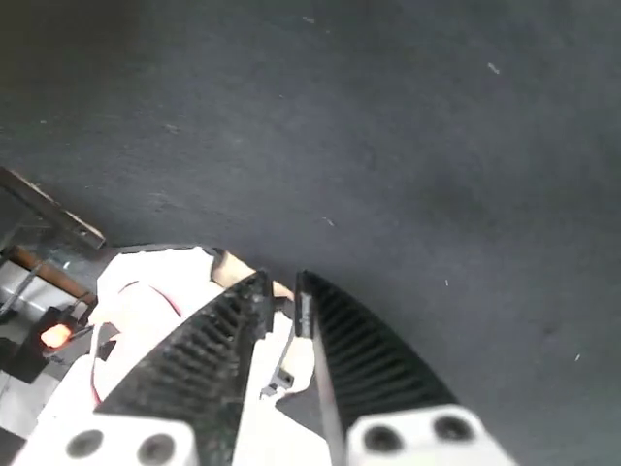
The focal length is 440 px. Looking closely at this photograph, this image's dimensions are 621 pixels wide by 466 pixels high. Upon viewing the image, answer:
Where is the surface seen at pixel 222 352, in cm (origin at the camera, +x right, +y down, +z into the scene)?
(-2.2, 2.7, 9.8)

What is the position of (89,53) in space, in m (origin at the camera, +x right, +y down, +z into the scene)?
(-0.080, -0.062, 0.152)

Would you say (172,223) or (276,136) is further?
(172,223)

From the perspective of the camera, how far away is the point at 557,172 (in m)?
0.15

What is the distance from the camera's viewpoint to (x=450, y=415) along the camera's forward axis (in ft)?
0.27

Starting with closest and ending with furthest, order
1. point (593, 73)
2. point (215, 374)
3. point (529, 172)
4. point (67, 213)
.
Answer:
point (215, 374) → point (593, 73) → point (529, 172) → point (67, 213)

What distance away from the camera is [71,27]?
14.7 centimetres

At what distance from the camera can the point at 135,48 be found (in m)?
0.15

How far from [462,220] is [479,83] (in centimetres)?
5.5

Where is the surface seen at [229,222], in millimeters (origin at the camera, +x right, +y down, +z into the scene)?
(-40, -5, 192)

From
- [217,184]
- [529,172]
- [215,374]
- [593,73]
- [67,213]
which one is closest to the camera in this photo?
[215,374]

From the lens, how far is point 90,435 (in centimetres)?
7.6

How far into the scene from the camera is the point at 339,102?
0.15 m

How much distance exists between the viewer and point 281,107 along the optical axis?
154 mm

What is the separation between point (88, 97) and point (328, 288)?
0.382 feet

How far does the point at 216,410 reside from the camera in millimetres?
83

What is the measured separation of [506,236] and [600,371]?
104mm

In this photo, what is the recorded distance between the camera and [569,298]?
190 millimetres

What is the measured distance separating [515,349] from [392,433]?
165mm

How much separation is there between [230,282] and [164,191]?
6.0 cm

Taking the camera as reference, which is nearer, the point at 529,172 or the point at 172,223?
the point at 529,172

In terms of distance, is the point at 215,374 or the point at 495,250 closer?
the point at 215,374

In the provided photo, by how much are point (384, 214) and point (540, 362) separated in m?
0.12
